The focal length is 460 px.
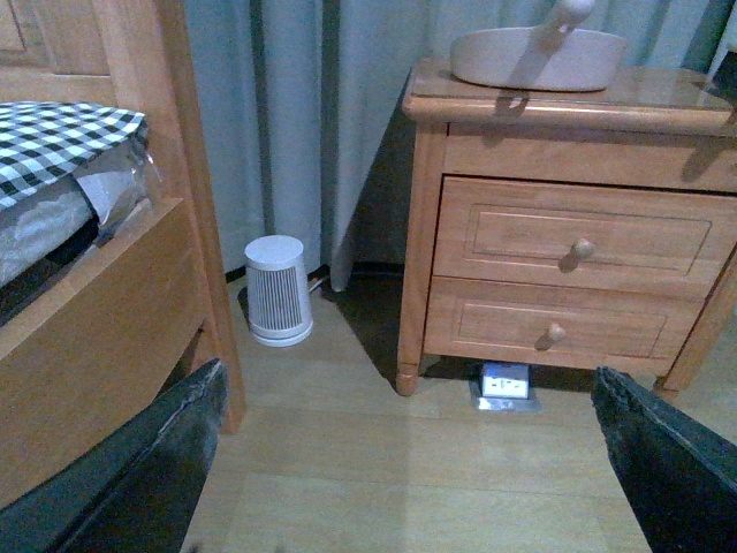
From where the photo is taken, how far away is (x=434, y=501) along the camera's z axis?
25.72 inches

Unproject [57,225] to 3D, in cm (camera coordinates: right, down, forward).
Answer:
(-25.1, -4.6, 36.7)

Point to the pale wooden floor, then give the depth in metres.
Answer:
(380, 461), 0.707 metres

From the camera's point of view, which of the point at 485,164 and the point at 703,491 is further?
the point at 485,164

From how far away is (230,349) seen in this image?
0.660m

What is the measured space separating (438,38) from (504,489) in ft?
2.456

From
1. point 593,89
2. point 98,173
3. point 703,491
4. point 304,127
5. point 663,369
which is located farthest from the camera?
point 304,127

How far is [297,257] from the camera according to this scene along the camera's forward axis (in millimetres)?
859

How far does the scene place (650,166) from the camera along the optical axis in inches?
21.85

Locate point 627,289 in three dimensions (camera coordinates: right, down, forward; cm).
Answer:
(36.8, 1.0, 64.9)

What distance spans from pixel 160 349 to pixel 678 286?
2.202ft

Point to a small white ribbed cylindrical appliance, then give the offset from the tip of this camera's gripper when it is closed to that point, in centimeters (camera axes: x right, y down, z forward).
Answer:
[279,288], offset (-17.9, -1.0, 77.8)

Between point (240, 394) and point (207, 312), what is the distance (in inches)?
7.73

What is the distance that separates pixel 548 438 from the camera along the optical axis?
0.742m

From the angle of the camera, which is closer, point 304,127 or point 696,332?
point 696,332

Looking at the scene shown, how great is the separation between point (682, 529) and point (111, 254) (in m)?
0.423

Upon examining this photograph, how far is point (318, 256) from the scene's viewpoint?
104.0 cm

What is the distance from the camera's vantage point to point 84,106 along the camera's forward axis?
17.78 inches

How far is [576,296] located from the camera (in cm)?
66.4
